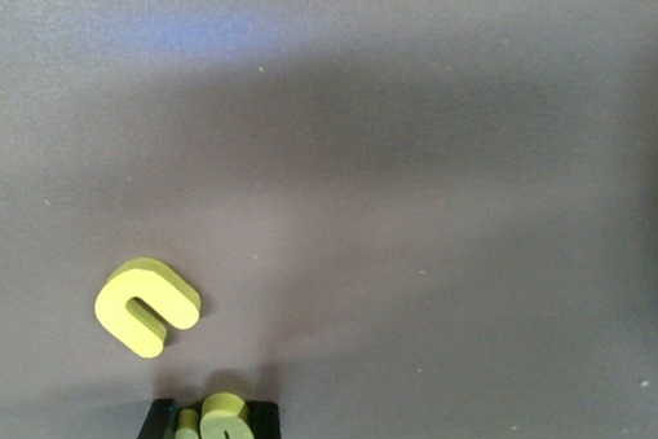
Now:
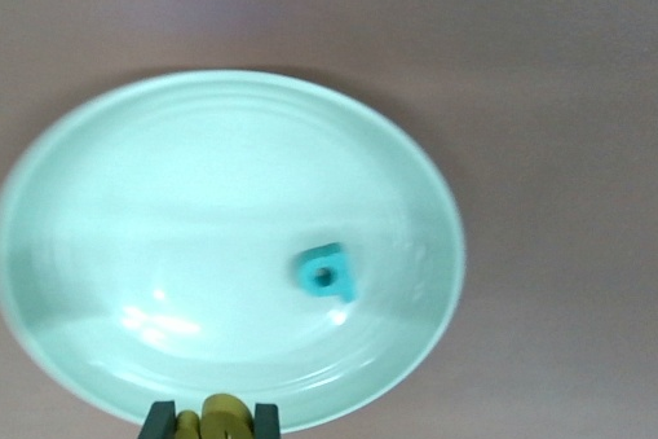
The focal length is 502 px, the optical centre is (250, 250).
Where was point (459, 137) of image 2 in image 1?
out of view
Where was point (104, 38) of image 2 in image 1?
out of view
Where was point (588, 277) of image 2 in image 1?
out of view
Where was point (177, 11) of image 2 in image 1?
out of view
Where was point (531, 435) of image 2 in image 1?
out of view
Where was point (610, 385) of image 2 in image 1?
out of view
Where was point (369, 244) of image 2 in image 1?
out of view
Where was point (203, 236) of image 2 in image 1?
out of view
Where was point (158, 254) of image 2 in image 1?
out of view
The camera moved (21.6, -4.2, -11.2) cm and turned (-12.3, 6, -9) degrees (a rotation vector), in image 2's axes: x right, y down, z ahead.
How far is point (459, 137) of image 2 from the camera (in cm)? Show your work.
In image 1: out of view, so can't triangulate
Depth by eye: about 20.2 cm
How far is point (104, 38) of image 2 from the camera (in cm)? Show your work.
In image 1: out of view, so can't triangulate
Depth by eye: about 17.9 cm
